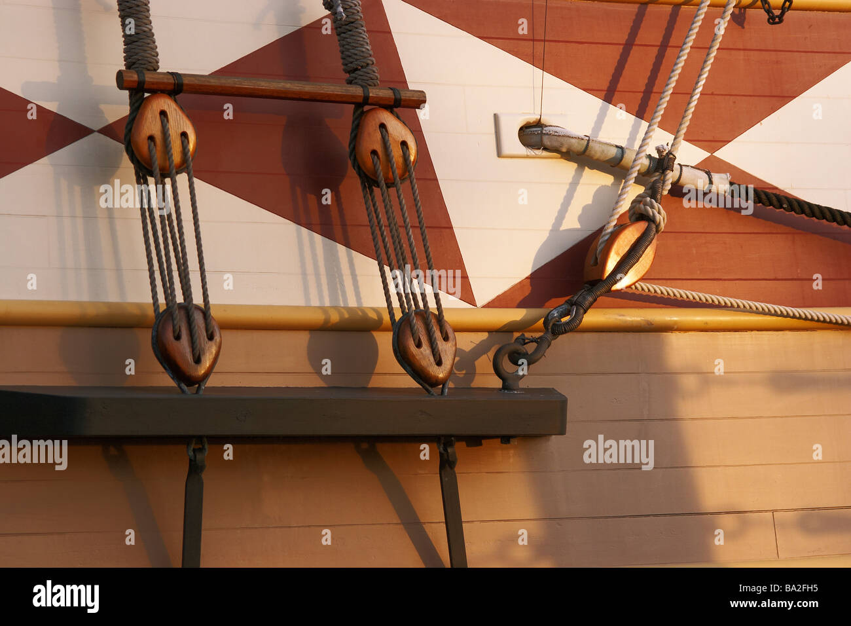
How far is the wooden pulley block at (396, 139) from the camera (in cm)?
653.3
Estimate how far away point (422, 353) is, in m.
6.380
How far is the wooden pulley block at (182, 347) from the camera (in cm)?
626.1
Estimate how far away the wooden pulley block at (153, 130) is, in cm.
638.9
